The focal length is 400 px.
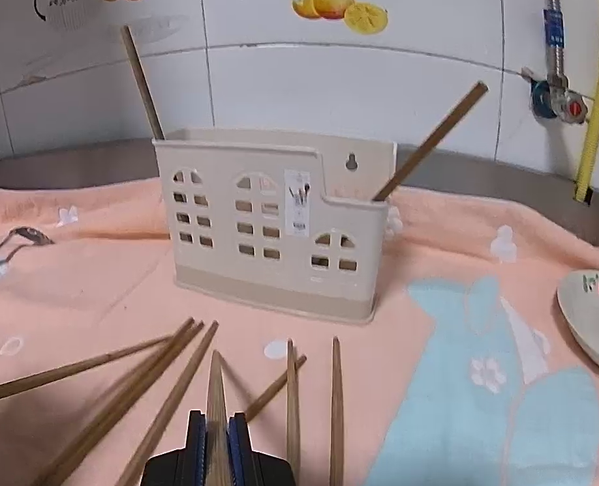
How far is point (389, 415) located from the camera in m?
0.25

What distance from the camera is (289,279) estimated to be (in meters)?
0.33

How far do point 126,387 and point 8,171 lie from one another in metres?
0.44

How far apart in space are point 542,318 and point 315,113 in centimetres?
32.2

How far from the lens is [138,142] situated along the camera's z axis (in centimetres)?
45.8

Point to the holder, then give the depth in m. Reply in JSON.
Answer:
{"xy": [272, 233], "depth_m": 0.315}

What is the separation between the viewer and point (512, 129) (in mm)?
410

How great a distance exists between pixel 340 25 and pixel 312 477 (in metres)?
0.42

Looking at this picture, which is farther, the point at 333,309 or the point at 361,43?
the point at 361,43

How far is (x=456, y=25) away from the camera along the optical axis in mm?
370

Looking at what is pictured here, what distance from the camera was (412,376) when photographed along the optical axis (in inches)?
11.08

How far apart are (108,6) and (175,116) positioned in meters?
0.17

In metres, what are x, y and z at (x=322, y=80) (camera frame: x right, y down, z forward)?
(0.032, -0.181, 0.422)

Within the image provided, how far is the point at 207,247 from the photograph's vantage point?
0.34 m

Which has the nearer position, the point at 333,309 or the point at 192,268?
the point at 333,309

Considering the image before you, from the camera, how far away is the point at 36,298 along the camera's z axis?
13.36 inches

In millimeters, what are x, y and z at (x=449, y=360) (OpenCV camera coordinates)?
(124, 87, 298)

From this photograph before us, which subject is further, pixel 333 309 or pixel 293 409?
pixel 333 309
